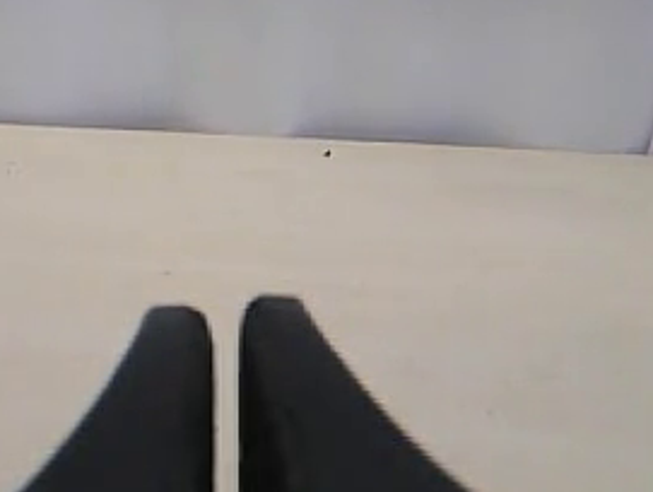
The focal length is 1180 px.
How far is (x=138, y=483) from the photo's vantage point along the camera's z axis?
82mm

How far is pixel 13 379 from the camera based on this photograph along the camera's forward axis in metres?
0.483

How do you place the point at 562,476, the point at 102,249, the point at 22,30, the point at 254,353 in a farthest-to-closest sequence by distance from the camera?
the point at 22,30 > the point at 102,249 > the point at 562,476 > the point at 254,353

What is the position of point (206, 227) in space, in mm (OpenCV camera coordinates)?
(-62, -9, 611)

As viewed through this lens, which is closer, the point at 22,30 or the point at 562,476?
the point at 562,476

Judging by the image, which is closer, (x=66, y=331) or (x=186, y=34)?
(x=66, y=331)

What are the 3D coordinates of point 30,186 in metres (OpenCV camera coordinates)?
(-0.158, -0.031, 0.624)

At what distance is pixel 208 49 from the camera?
68.2 cm

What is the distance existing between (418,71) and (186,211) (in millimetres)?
174

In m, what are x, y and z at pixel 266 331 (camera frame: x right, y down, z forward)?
(-0.006, 0.008, 0.110)

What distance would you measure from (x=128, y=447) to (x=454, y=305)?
19.55 inches

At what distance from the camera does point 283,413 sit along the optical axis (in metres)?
0.094

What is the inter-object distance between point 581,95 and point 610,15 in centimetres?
5.1

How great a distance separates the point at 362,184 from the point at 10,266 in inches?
8.35

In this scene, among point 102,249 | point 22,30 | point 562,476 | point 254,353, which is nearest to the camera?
point 254,353

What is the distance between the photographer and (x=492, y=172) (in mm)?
706

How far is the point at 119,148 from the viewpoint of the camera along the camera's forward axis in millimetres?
675

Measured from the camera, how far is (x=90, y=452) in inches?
3.39

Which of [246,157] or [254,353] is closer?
[254,353]

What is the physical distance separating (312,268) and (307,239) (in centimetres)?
2.7

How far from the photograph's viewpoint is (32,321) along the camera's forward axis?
0.518 meters

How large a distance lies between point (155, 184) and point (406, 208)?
137mm

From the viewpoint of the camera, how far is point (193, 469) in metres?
0.086
